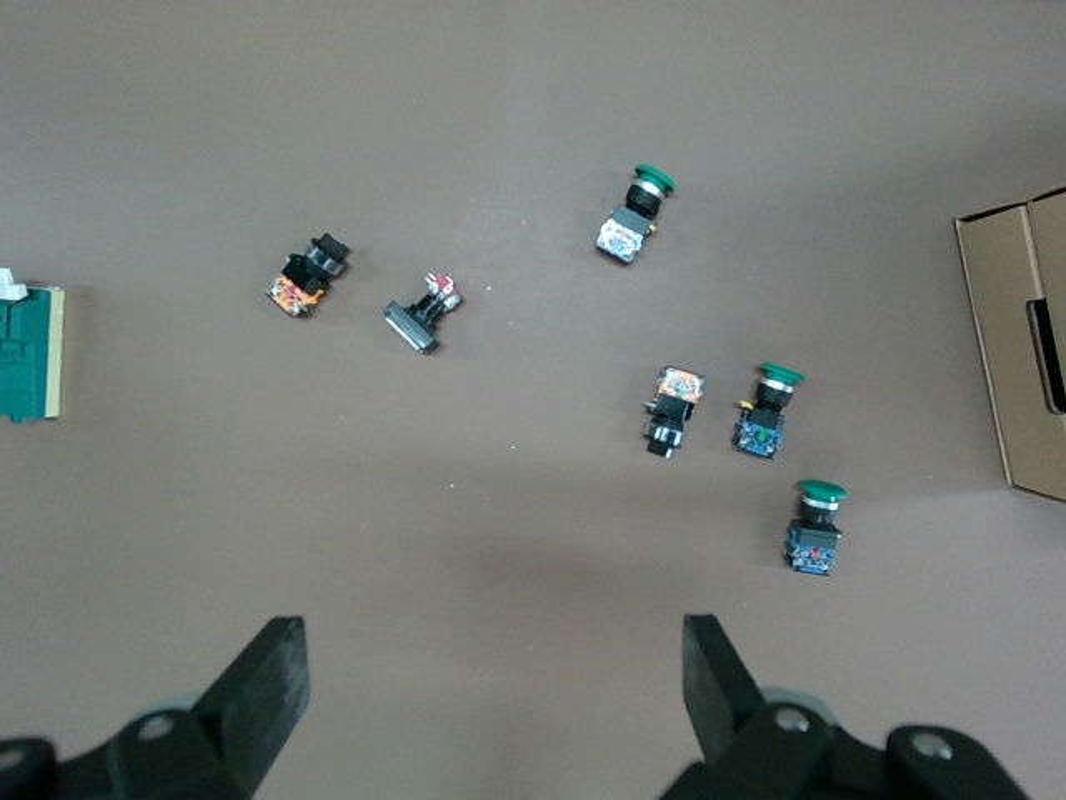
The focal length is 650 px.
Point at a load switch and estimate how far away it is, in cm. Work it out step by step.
Location: (30, 354)
Edges: (32, 287), (32, 419)
Size in the image = 419 - 287 = 132 px
Physical size: about 12.0 cm
Depth = focal length * physical size / size in the image = 650 * 12.0 / 132 = 59.1 cm
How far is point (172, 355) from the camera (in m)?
0.606
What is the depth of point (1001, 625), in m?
0.585
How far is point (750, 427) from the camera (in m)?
0.561
